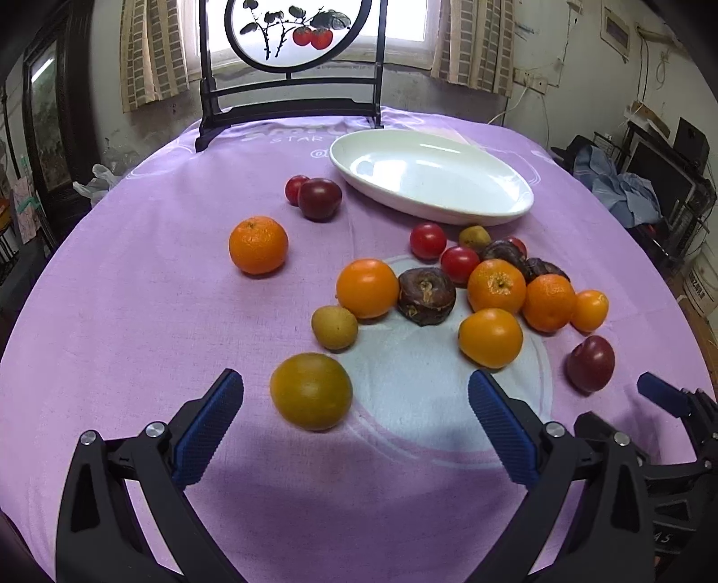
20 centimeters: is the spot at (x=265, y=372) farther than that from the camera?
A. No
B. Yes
A
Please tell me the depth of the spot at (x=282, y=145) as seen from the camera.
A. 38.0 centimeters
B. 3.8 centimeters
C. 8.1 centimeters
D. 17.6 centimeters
A
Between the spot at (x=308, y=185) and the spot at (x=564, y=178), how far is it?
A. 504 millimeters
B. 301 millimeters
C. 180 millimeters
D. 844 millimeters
A
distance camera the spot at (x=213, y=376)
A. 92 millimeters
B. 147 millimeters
B
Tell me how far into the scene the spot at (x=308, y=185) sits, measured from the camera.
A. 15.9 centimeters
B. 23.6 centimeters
B
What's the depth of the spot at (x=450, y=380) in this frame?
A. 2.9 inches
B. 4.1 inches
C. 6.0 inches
C
